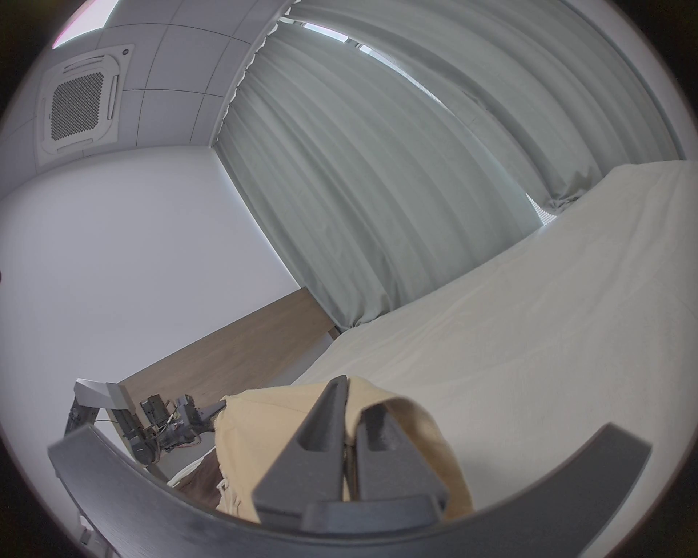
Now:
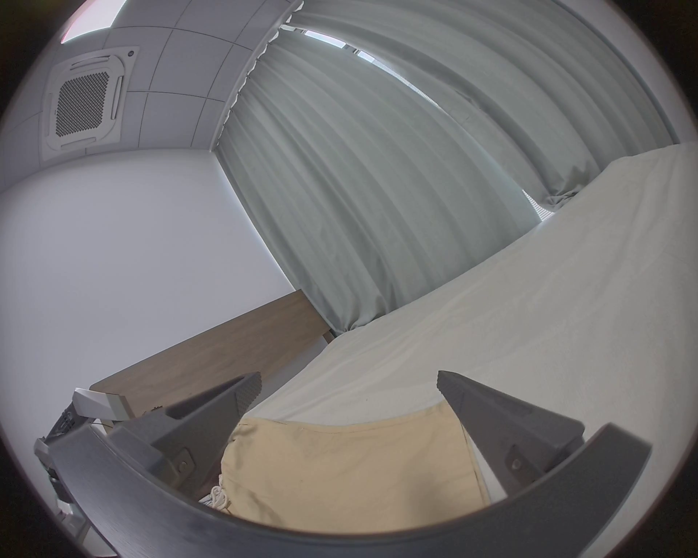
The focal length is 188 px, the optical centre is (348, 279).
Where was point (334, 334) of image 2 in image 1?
[339, 330]
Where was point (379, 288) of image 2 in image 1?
[384, 286]
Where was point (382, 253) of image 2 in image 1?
[387, 252]
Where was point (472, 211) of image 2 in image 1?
[476, 213]
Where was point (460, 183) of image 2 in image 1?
[465, 185]
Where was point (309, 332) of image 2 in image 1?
[315, 329]
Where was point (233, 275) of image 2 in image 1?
[239, 274]
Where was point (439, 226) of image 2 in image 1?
[444, 227]
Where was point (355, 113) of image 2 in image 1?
[360, 111]
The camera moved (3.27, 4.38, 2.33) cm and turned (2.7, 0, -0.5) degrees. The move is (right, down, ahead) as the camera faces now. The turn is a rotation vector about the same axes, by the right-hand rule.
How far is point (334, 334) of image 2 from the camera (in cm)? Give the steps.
Same point in image 1: (339, 330)
Lens distortion: small
Corrected for the turn = (339, 330) rotated by (-2.7, 0, 0.5) degrees = (338, 340)
Shift in y = 340 - 334 = 6 px, too small to triangulate
Depth by eye ≈ 140.5 cm
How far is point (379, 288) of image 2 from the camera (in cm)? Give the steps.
Same point in image 1: (384, 286)
Lens distortion: small
Corrected for the turn = (384, 286) rotated by (-2.7, 0, 0.5) degrees = (384, 295)
Shift in y = 295 - 288 = 7 px, too small to triangulate
Depth by eye ≈ 110.6 cm
